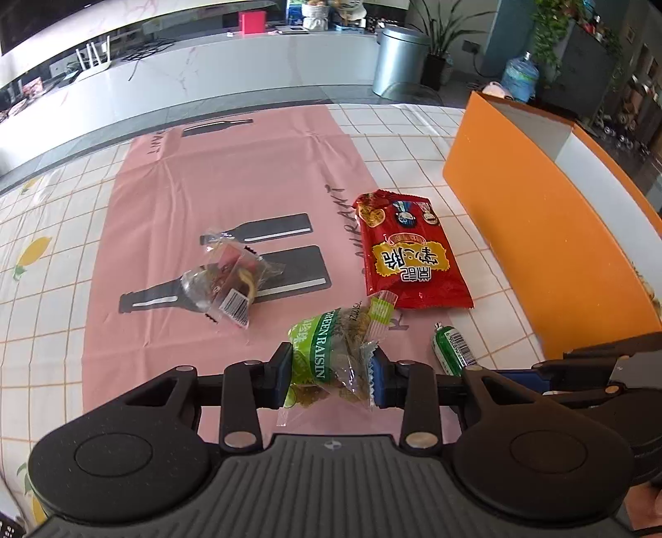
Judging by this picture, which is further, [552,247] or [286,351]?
[552,247]

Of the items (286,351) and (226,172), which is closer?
(286,351)

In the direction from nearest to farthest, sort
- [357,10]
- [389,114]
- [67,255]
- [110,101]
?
[67,255] → [389,114] → [110,101] → [357,10]

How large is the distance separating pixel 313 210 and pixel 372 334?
0.564 feet

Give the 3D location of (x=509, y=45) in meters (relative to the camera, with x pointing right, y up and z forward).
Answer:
(1.427, 1.853, 1.645)

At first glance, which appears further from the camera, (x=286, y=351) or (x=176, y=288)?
(x=176, y=288)

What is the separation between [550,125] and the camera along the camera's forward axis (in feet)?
0.986

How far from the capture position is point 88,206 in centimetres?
26.8

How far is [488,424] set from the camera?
60 mm

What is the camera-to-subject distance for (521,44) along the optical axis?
5.337 ft

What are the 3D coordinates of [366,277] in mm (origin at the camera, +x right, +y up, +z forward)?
(26, -1, 228)

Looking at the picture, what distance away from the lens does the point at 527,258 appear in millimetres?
232

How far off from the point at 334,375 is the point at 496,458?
88mm

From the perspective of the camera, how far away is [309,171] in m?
0.321

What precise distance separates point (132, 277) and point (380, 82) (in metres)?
1.635

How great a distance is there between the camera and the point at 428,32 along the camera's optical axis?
1397mm

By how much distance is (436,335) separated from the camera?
0.205 m

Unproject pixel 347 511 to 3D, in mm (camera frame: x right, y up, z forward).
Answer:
(3, -40, 41)

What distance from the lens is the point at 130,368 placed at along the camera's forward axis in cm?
18.3

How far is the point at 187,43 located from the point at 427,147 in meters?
1.490

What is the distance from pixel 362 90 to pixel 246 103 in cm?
64.8

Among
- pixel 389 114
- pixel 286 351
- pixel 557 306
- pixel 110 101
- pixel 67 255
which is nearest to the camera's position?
pixel 286 351

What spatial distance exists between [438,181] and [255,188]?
0.210m
